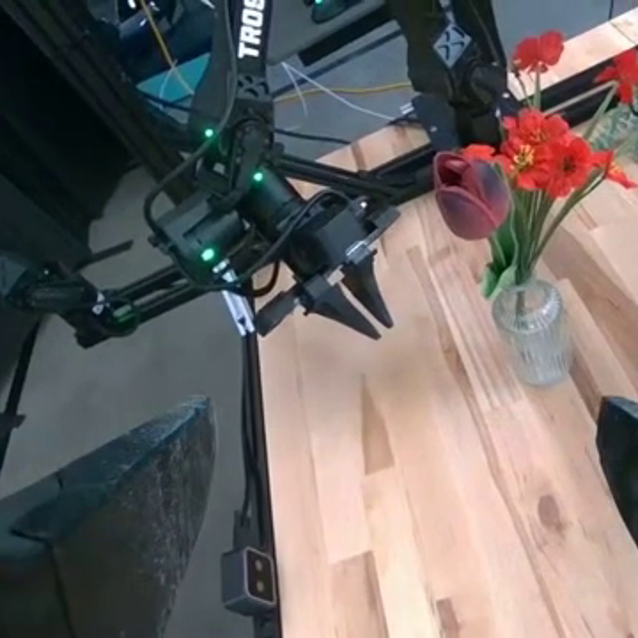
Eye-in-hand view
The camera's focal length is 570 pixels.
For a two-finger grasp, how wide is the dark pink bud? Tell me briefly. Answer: 3.6 centimeters
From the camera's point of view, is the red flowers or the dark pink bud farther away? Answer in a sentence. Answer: It would be the red flowers.
